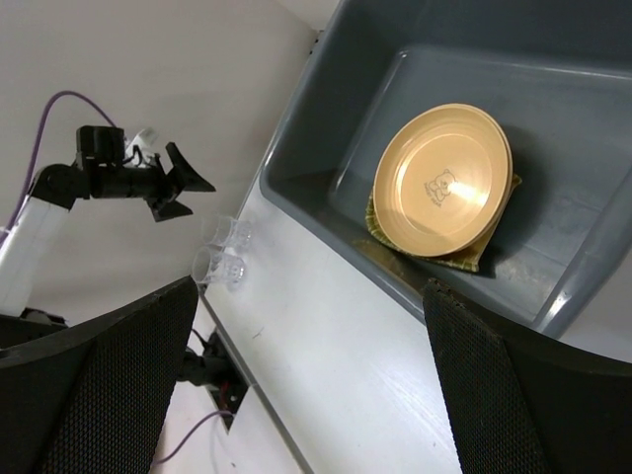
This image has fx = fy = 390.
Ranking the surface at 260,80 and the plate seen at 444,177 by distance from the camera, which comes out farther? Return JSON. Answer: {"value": "surface at 260,80"}
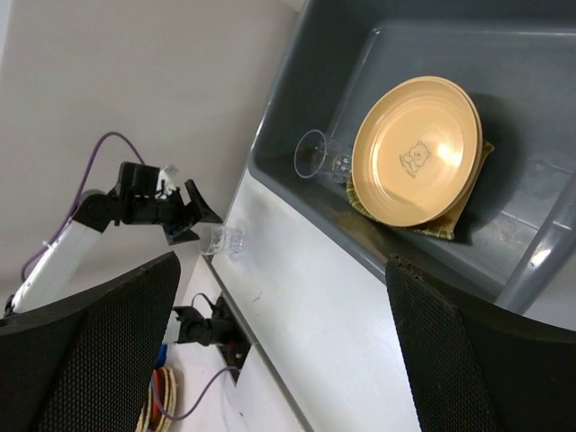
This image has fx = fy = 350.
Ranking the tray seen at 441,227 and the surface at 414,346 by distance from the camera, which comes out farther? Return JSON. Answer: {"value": "tray seen at 441,227"}
